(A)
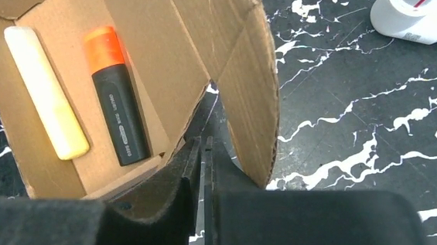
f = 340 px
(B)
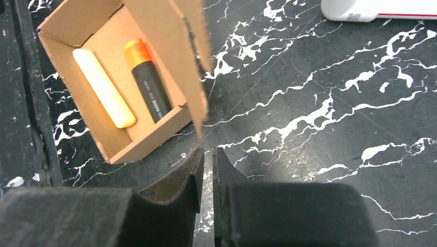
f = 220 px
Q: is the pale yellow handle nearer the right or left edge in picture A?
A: Left.
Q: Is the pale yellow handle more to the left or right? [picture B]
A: Left.
